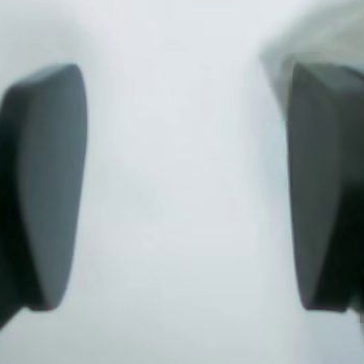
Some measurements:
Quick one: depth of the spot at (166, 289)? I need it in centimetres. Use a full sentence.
From where the picture was taken, the spot at (166, 289) is about 19.7 centimeters away.
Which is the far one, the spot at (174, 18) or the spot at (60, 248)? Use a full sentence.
Comparing how far the spot at (174, 18) and the spot at (60, 248) are from the camera, the farther is the spot at (174, 18).
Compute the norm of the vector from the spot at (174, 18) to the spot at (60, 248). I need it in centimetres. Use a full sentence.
As the crow flies, the spot at (174, 18) to the spot at (60, 248) is 11.8 centimeters.
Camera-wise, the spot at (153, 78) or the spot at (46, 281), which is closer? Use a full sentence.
Measured from the camera, the closer of the spot at (153, 78) and the spot at (46, 281) is the spot at (46, 281).
